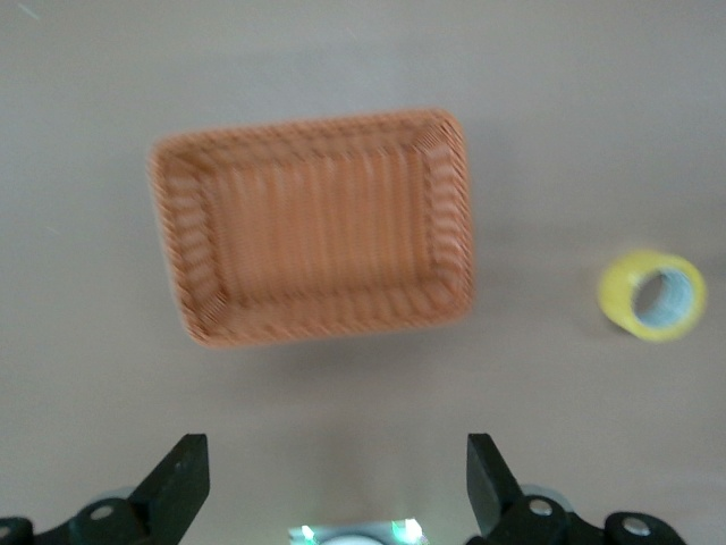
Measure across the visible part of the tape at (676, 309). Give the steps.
Real size ~ 11.3 cm
Opposite edges: (643, 338), (660, 254)
Size in the image = sqrt((660 - 643)**2 + (338 - 254)**2) = 86 px
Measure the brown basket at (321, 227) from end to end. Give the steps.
Real size ~ 32.9 cm
Opposite edges: (166, 243), (468, 213)
Size in the image = sqrt((468 - 166)**2 + (243 - 213)**2) = 303 px
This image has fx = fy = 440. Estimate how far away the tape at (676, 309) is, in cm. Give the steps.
Depth = focal length * real size / size in the image = 440 * 11.3 / 86 = 57.8 cm
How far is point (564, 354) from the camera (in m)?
0.610
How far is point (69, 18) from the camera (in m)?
0.485
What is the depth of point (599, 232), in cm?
57.3
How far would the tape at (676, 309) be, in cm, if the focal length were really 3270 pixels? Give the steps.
Depth = focal length * real size / size in the image = 3270 * 11.3 / 86 = 429.7 cm
